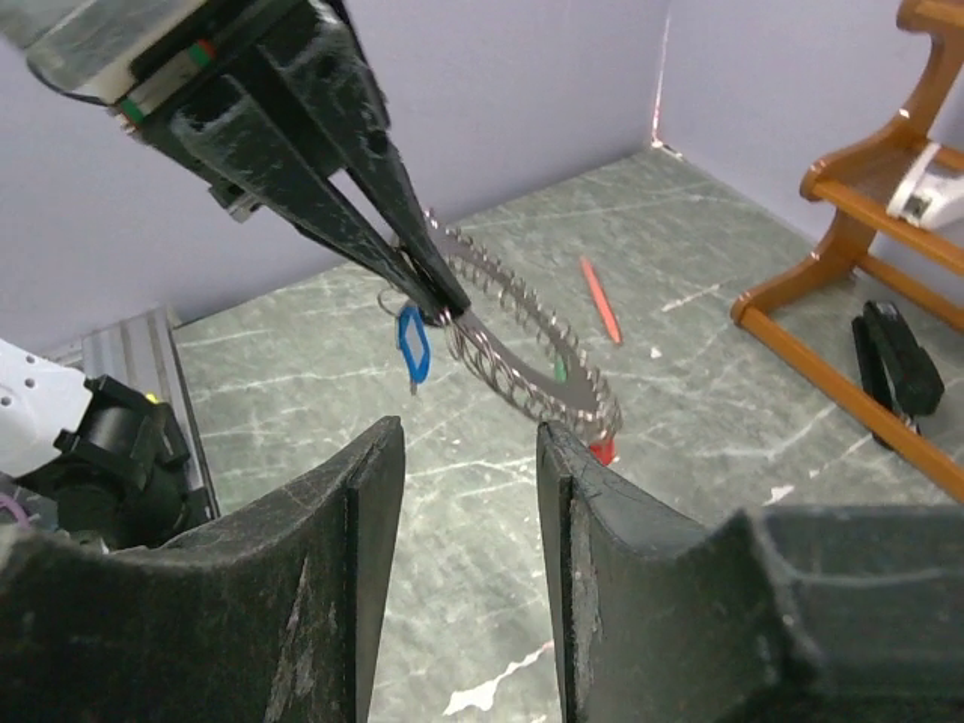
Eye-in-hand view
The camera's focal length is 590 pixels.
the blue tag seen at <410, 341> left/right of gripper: left
